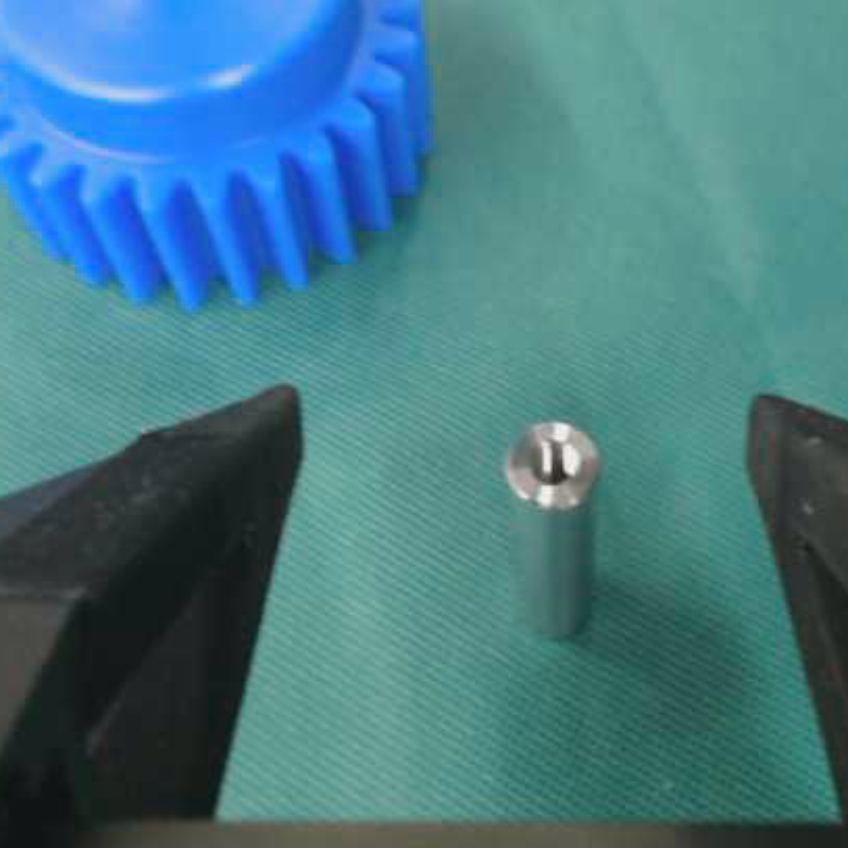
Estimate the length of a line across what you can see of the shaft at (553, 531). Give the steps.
Real size: about 1.0 cm
Edge pixels: (515, 531), (594, 531)
Size in pixels = 594 - 515 = 79 px
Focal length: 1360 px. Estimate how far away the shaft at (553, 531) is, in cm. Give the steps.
Distance = focal length * real size / size in pixels = 1360 * 1.0 / 79 = 17.2 cm
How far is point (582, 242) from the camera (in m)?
0.243
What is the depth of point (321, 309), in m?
0.237
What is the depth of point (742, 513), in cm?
21.5
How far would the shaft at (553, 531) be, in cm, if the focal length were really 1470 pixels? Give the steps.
Distance = focal length * real size / size in pixels = 1470 * 1.0 / 79 = 18.6 cm
